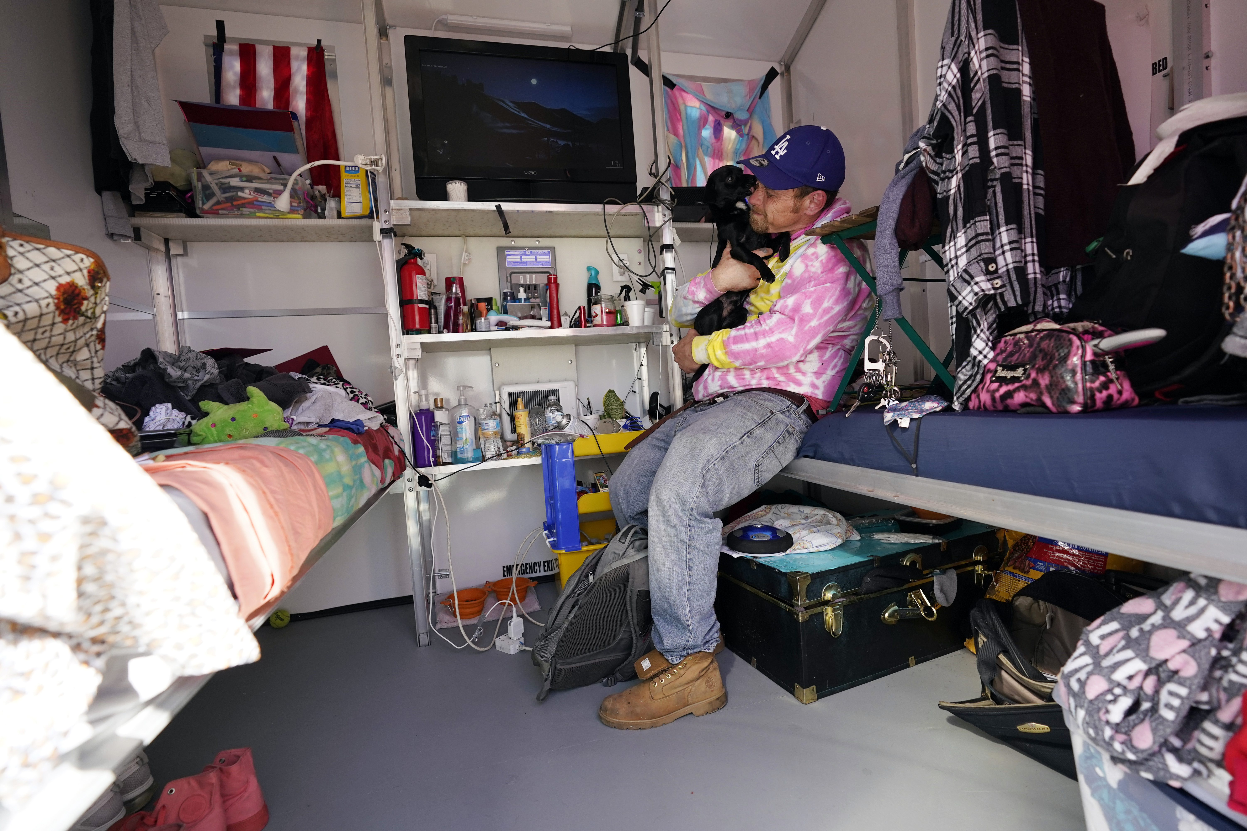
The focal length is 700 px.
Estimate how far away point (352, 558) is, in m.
2.555
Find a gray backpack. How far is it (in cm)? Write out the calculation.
Position in the image: (599, 618)
Edges: (542, 700), (643, 528)
Apparent size = sqrt((643 - 542)^2 + (700 - 528)^2) = 199 px
True size: about 51.0 cm
Depth = focal length * true size / apparent size = 700 * 51.0 / 199 = 179.4 cm
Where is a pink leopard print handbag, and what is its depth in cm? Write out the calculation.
Position in the image: (1052, 371)
Edges: (984, 370), (1125, 373)
Apparent size = sqrt((1125 - 984)^2 + (373 - 370)^2) = 141 px
True size: about 24.4 cm
Depth = focal length * true size / apparent size = 700 * 24.4 / 141 = 121.1 cm
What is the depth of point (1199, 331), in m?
1.125
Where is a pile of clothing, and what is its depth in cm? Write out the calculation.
Position in the image: (231, 384)
Edges: (104, 379), (370, 399)
Apparent size = sqrt((370 - 104)^2 + (399 - 379)^2) = 267 px
True size: about 70.9 cm
Depth = focal length * true size / apparent size = 700 * 70.9 / 267 = 185.9 cm
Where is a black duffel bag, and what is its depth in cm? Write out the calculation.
Position in the image: (1034, 659)
Edges: (999, 739), (1071, 572)
Apparent size = sqrt((1071 - 999)^2 + (739 - 572)^2) = 182 px
True size: about 38.0 cm
Depth = focal length * true size / apparent size = 700 * 38.0 / 182 = 146.2 cm
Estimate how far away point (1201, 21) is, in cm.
154.1
